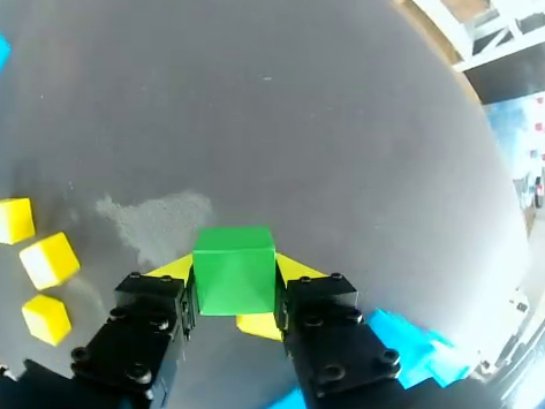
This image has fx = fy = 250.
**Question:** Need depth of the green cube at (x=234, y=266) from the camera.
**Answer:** 9.3 cm.

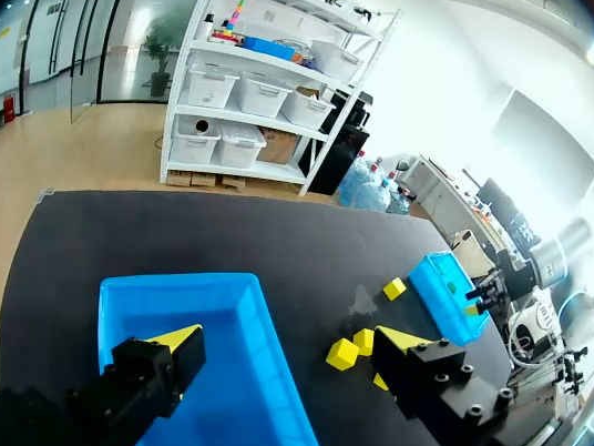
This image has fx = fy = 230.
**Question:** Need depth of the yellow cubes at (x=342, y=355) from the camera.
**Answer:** 26.0 cm.

